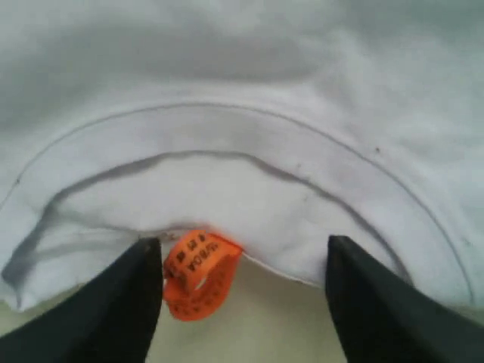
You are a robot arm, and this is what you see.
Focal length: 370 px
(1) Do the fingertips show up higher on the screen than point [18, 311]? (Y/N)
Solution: Y
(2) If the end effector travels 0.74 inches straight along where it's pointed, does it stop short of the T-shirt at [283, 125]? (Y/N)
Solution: Y
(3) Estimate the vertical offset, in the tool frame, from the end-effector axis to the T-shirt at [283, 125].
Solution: up 1.5 inches
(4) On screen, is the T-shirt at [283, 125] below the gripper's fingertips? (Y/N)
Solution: N
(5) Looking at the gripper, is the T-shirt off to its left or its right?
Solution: right
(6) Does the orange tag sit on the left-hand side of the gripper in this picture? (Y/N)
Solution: Y
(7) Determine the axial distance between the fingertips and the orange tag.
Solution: 0.5 inches
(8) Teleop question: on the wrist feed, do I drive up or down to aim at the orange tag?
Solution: down
